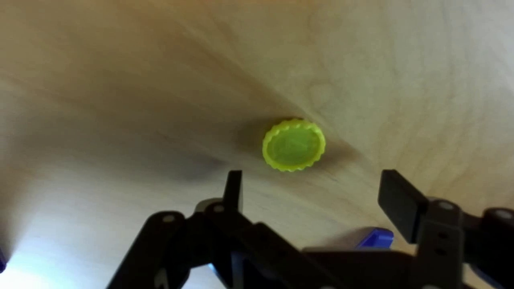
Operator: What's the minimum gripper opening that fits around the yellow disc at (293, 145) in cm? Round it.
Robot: Close to 3cm.
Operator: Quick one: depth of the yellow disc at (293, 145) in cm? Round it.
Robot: Roughly 15cm.
